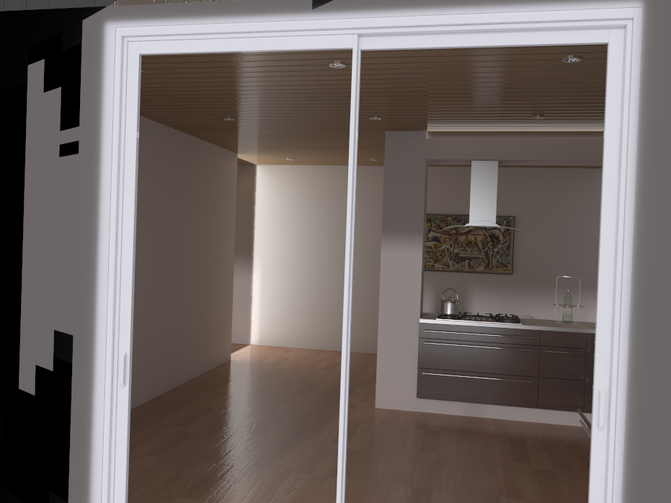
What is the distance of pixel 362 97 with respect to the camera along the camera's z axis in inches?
188

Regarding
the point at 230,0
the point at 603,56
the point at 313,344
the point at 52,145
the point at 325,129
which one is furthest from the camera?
the point at 313,344

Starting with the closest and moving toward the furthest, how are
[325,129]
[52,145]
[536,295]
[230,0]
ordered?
1. [230,0]
2. [52,145]
3. [325,129]
4. [536,295]

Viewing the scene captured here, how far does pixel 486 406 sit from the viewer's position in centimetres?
605

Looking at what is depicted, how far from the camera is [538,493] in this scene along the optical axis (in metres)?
4.25

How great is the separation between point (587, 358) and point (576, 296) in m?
3.06

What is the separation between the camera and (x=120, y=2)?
299 centimetres

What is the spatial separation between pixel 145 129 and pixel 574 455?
15.2 feet

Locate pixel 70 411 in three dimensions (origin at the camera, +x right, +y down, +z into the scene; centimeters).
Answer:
(-128, 77, 307)

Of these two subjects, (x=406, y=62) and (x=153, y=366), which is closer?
(x=406, y=62)

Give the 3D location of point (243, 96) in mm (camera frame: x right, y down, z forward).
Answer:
(-702, -1185, 4884)

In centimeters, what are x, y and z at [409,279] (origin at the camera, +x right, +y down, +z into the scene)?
(72, 27, 618)

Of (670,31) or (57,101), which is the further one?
(57,101)

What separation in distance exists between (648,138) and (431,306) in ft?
21.8

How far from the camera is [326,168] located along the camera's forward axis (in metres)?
9.33

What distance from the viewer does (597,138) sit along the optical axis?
582 cm

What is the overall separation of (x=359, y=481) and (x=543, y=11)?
124 inches

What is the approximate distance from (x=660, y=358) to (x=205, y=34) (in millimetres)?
2391

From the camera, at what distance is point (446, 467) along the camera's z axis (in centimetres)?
469

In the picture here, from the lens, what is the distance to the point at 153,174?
20.0 feet

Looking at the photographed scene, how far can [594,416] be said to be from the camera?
2.65m

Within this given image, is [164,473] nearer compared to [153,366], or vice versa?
[164,473]

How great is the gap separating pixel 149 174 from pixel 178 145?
2.27 feet
